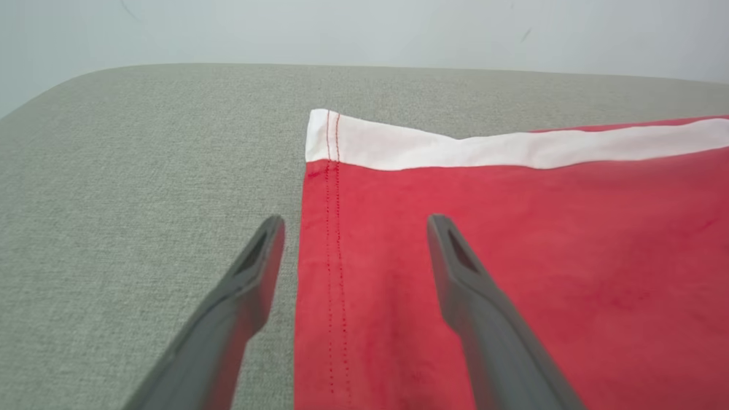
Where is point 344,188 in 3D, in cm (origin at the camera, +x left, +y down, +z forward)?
(1.2, -0.9, 20.4)

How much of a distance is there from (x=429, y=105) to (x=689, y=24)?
54.5 centimetres

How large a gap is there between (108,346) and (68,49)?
2.038 ft

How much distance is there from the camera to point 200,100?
30.0 centimetres

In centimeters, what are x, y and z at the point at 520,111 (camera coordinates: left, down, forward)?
(-12.9, -7.8, 29.6)

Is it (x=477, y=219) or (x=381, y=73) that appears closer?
(x=477, y=219)

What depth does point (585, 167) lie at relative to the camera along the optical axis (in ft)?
0.742

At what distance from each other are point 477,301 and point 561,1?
0.611m

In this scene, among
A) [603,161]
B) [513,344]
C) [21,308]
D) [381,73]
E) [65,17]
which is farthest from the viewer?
[65,17]

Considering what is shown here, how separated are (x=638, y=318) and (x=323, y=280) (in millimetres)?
142

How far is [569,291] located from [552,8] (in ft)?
1.729

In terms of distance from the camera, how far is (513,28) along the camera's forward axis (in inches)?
21.50

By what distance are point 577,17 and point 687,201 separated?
463mm

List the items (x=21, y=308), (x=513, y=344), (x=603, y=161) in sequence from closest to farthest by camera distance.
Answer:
(x=513, y=344) < (x=21, y=308) < (x=603, y=161)

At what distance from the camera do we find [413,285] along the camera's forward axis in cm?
16.3

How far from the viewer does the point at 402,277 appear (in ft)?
0.546

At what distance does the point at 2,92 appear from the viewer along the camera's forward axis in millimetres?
572

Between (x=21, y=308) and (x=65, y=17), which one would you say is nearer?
(x=21, y=308)

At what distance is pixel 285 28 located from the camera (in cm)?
53.8

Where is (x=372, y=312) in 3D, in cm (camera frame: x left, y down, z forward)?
(-0.3, 4.8, 15.3)

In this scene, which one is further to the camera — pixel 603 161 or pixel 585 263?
pixel 603 161

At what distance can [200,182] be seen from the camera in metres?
0.212

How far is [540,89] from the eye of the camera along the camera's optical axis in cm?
34.2
